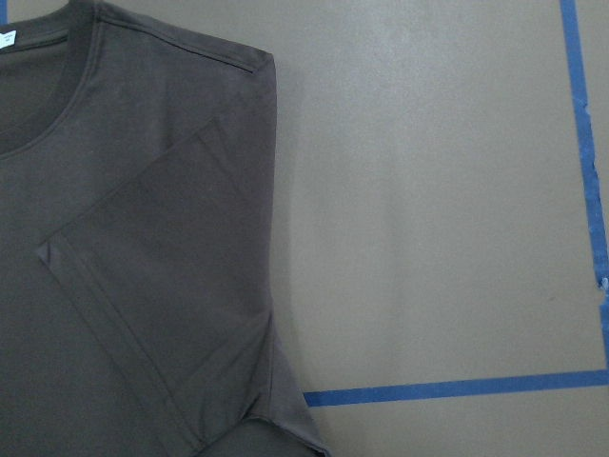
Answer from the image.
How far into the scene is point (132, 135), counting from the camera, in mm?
308 mm
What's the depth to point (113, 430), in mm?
292 mm
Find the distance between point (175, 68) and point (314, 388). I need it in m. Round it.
0.24 m
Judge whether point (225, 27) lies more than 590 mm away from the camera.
no
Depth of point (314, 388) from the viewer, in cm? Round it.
29 cm
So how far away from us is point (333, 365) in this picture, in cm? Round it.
29 cm
